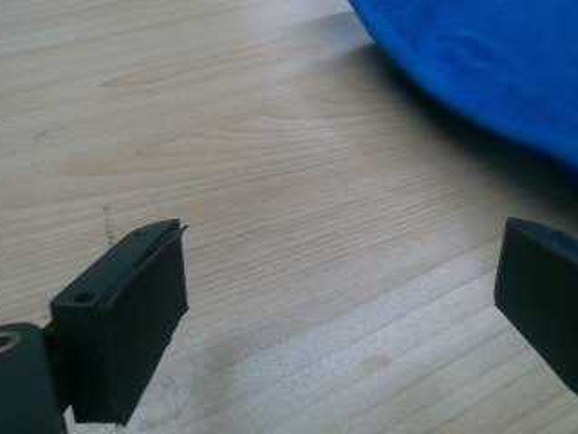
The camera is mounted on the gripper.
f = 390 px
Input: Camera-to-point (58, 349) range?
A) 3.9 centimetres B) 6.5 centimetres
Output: B)
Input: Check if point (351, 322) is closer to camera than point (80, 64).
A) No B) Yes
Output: B)
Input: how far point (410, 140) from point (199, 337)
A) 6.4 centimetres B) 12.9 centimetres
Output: B)
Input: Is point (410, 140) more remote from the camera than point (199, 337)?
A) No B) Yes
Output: B)
